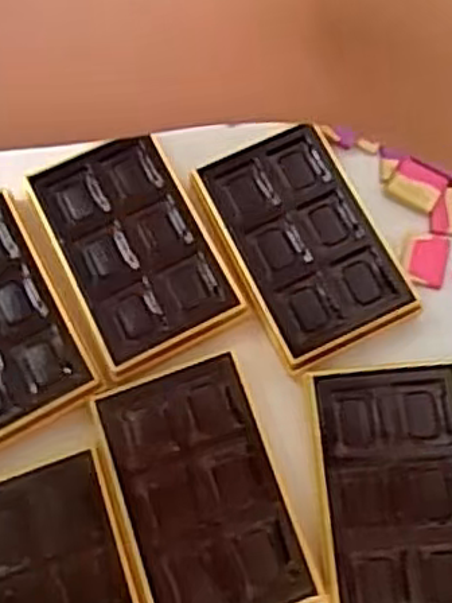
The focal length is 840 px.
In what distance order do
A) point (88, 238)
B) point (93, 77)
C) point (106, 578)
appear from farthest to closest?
point (88, 238), point (106, 578), point (93, 77)

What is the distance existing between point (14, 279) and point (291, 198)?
0.680ft

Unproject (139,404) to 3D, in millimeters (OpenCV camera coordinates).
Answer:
(-58, 67, 577)

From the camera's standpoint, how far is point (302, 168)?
623 millimetres

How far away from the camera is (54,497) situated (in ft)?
1.839

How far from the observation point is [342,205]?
614 millimetres

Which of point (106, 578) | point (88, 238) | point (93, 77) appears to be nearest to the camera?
point (93, 77)

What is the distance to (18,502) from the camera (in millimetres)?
561

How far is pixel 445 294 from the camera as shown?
2.020ft

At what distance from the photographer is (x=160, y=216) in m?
0.611

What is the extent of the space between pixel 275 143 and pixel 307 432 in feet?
0.700

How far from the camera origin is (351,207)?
2.014ft

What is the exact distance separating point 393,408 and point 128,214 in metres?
0.230

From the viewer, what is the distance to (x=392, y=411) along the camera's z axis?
56.9cm

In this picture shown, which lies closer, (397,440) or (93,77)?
(93,77)

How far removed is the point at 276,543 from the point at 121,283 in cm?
20.2

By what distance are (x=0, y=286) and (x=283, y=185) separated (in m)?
0.216

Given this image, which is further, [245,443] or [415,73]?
[245,443]

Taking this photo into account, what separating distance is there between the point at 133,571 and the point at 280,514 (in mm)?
97

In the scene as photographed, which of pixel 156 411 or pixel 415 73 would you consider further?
pixel 156 411

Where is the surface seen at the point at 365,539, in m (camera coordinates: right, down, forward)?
(0.088, 0.148, 0.549)

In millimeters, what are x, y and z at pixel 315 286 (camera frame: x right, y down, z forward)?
(63, -12, 596)

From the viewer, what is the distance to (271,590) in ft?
1.774
